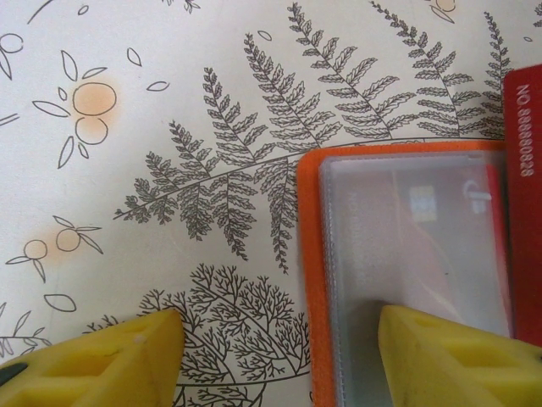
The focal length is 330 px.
Prompt: left or right to line up w/ the red card at x=522, y=82? Tell me briefly.
Response: For the red card at x=522, y=82, it's right.

Prompt: For the TCP to reach the orange folding card holder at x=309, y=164, what translation is needed in the TCP frame? Use a full sentence.
Response: Move the gripper 0.4 inches to the right, 1.5 inches up and 1.2 inches forward.

Prompt: Tell me the distance from the viewpoint to the red card at x=522, y=82. Tell me briefly.
Response: The camera is 3.9 inches from the red card at x=522, y=82.

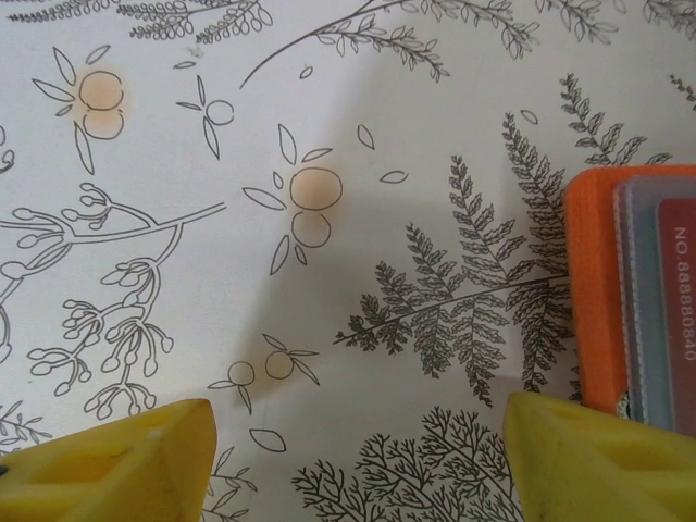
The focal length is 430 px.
Prompt: left or right to line up w/ the orange folding card holder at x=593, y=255? Tell me briefly.
Response: For the orange folding card holder, it's right.

Prompt: For the TCP to reach the red credit card, what translation is needed in the TCP frame? Use a full sentence.
Response: Move the gripper 2.5 inches to the right, 1.7 inches up and 0.4 inches forward.

Prompt: Tell me the distance from the viewpoint to the orange folding card holder. Use a full sentence.
Response: The camera is 3.5 inches from the orange folding card holder.

